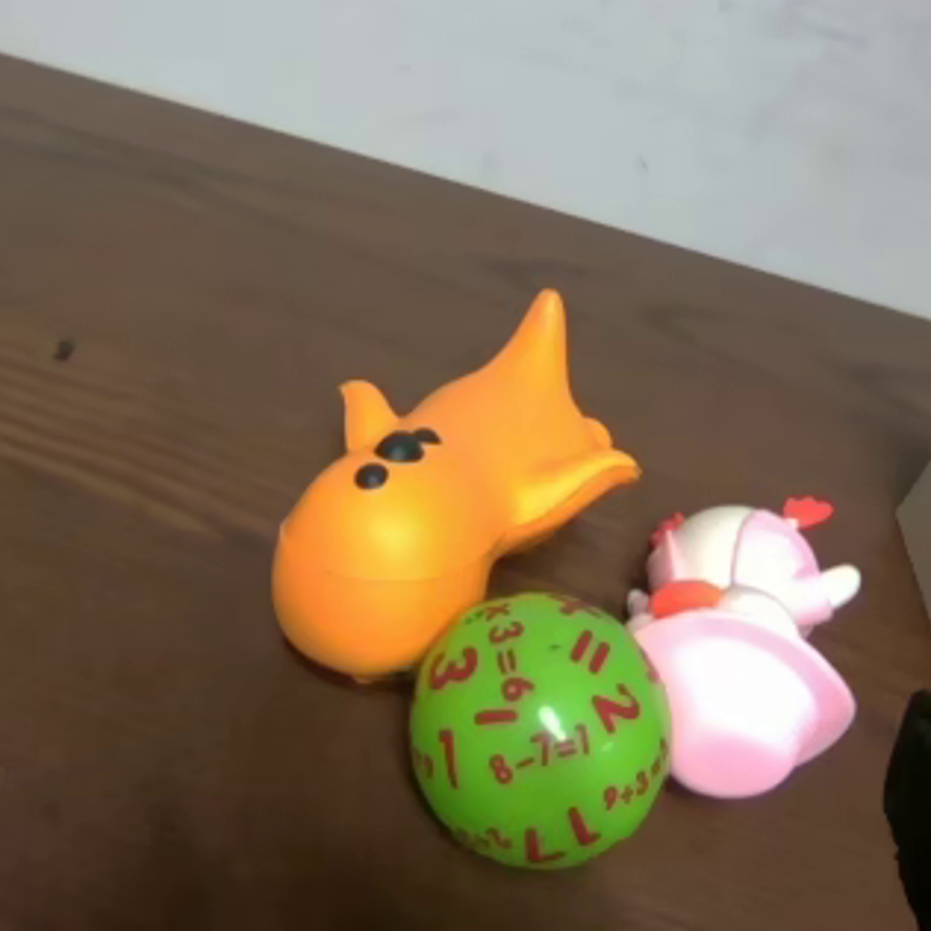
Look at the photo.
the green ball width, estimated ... 61 millimeters
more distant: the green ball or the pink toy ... The pink toy
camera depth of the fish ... 265 millimeters
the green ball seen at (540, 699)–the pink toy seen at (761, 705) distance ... 72 millimeters
